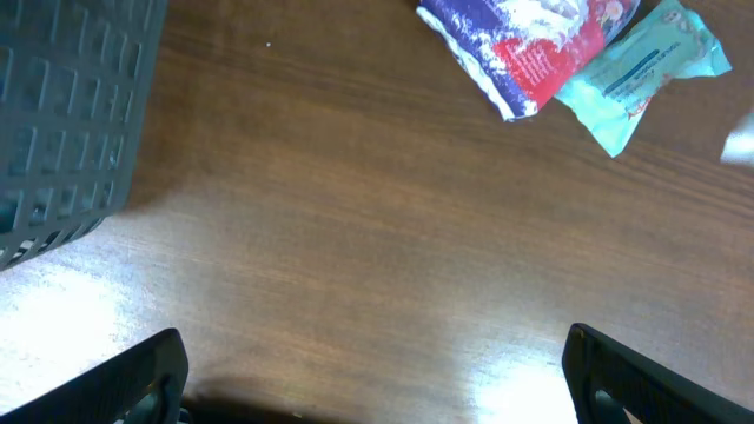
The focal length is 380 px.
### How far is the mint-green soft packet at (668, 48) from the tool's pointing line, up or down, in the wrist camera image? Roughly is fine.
57 mm up

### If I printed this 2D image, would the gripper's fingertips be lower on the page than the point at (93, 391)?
No

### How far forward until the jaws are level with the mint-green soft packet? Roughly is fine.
Approximately 261 mm

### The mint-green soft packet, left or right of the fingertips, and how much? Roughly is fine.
234 mm right

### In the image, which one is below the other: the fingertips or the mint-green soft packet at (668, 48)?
The fingertips

